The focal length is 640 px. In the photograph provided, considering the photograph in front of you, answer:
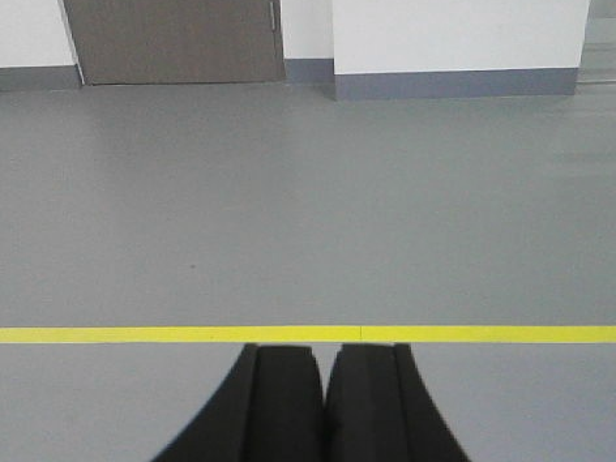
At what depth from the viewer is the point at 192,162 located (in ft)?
7.376

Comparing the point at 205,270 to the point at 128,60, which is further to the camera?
the point at 128,60

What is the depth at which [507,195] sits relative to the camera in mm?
1909

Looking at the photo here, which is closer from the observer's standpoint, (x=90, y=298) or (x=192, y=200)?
(x=90, y=298)

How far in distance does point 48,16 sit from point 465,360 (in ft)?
7.889

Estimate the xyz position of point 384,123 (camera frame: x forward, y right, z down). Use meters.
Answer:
(2.417, 0.289, -0.409)

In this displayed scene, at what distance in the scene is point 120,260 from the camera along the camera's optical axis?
1765 millimetres

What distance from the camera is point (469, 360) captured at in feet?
4.395

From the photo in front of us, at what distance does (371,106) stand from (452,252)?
1.053 meters

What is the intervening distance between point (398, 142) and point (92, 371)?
4.314 feet

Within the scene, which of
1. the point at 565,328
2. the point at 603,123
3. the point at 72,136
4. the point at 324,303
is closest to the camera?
the point at 565,328

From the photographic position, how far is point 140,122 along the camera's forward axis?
2.602 meters

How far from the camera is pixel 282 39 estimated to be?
277.3 centimetres

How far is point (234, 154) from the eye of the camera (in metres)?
2.275

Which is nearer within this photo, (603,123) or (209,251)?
(209,251)

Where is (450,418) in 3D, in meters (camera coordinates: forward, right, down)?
(1.202, 0.268, 0.351)

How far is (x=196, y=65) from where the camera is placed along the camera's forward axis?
288.3 cm

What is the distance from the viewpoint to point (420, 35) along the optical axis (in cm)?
247.8

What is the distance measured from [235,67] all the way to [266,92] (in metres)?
0.202

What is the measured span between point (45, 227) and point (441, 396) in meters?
1.295

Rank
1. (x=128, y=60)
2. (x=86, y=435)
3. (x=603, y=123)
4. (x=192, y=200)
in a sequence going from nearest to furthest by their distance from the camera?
1. (x=86, y=435)
2. (x=192, y=200)
3. (x=603, y=123)
4. (x=128, y=60)

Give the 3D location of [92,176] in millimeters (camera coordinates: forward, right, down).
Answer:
(2213, -734, -185)

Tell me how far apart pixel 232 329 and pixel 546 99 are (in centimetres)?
166.9
